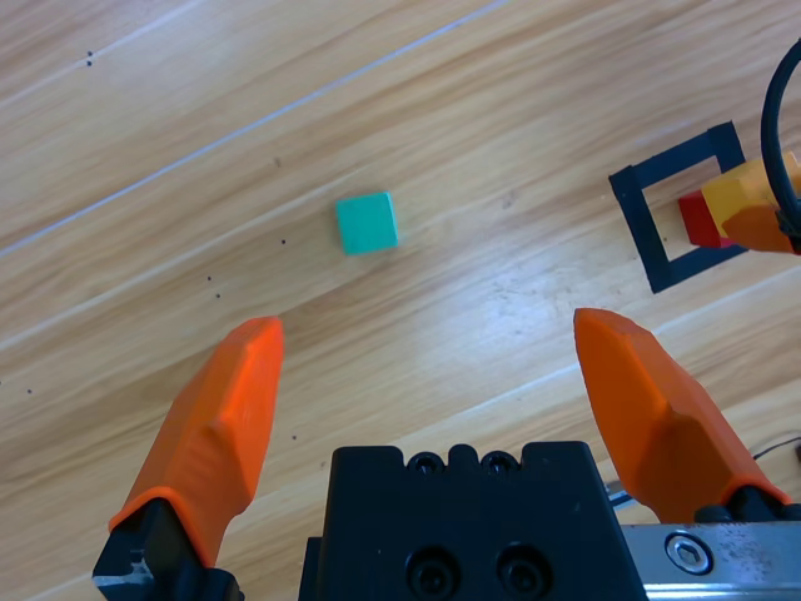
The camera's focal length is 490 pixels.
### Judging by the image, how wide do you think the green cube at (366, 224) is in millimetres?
around 42 millimeters

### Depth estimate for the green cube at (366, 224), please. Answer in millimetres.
around 354 millimeters

